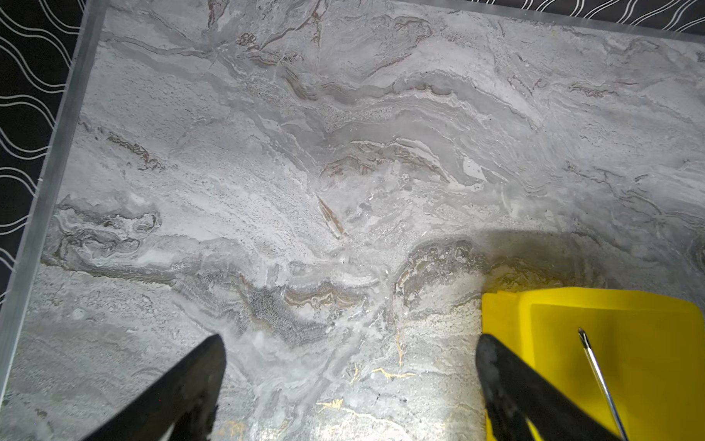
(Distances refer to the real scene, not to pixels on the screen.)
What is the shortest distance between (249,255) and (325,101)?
0.19 m

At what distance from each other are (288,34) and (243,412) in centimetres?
40.4

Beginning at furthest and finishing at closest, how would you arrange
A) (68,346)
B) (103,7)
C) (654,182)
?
(654,182), (103,7), (68,346)

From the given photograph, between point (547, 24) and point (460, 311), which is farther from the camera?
point (547, 24)

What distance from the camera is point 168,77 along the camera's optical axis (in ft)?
0.99

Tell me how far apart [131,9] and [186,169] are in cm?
21.0

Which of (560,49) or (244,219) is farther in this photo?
(560,49)

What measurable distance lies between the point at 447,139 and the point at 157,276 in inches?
14.16

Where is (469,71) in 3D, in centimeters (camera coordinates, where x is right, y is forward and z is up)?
(15.9, 33.9, 18.9)

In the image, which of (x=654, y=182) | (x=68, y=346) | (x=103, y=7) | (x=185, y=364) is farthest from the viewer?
(x=654, y=182)

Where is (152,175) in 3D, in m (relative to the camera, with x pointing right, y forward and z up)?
(-0.222, 0.286, 0.047)

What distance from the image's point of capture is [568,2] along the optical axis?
1.231 ft

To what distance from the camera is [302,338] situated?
0.916 feet

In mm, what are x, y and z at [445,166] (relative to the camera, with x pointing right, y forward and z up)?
(116, 318, 63)

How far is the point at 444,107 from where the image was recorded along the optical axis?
12.91 inches

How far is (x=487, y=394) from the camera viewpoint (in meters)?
0.09

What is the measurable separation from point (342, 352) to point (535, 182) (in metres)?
0.30

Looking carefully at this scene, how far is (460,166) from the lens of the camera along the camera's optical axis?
0.32 metres

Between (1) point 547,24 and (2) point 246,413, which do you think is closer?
(2) point 246,413

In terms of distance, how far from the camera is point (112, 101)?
292mm

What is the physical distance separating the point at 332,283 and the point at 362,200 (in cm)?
9.3

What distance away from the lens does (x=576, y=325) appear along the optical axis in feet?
1.00

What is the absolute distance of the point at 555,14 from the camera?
381 millimetres
